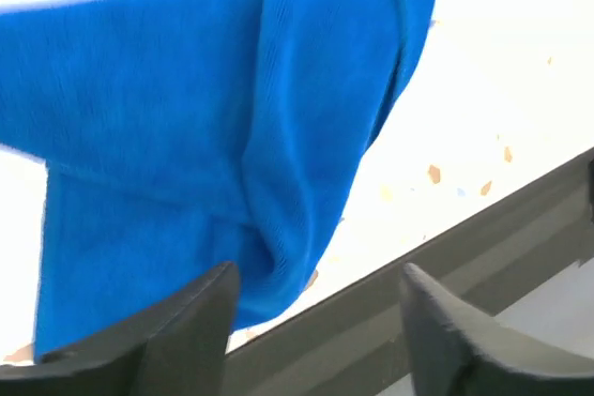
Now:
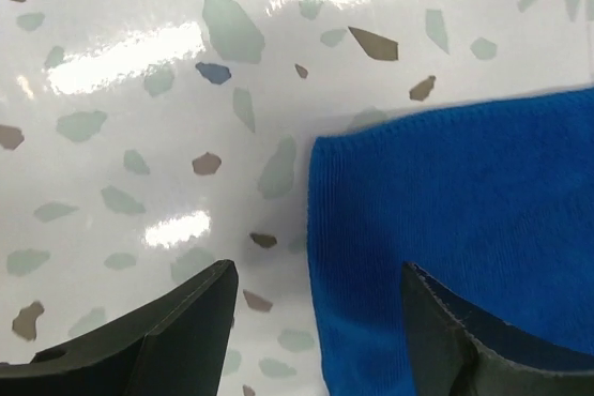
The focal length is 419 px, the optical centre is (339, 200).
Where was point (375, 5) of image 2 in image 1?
out of view
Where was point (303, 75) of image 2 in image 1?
out of view
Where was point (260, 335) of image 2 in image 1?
out of view
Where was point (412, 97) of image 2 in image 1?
out of view
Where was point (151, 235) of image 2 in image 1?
out of view
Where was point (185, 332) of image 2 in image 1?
on the gripper
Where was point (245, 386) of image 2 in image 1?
out of view
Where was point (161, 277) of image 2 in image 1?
out of view
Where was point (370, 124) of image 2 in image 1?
out of view
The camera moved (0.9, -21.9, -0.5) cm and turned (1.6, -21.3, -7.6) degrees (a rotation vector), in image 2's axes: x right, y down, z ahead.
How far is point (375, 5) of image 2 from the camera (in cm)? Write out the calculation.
Match in image 1: out of view, so can't triangulate
Depth ~ 13.4 cm
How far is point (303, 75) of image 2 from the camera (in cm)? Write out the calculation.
Match in image 1: out of view, so can't triangulate
Depth ~ 14.0 cm
